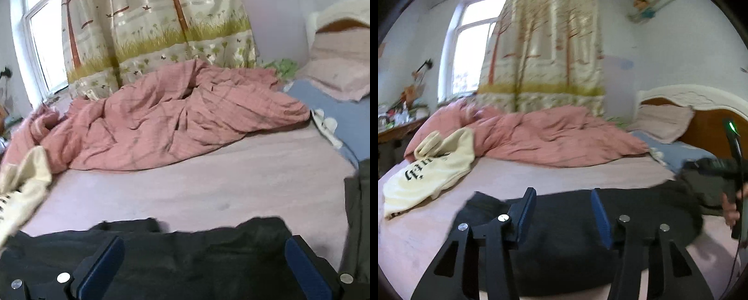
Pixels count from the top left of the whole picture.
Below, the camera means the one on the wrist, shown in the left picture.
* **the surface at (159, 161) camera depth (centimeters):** 49
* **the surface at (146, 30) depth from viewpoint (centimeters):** 94
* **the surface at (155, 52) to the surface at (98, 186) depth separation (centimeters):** 48
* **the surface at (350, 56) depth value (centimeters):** 46
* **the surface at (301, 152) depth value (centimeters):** 39
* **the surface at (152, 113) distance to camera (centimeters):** 63
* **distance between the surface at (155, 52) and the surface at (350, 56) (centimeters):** 94
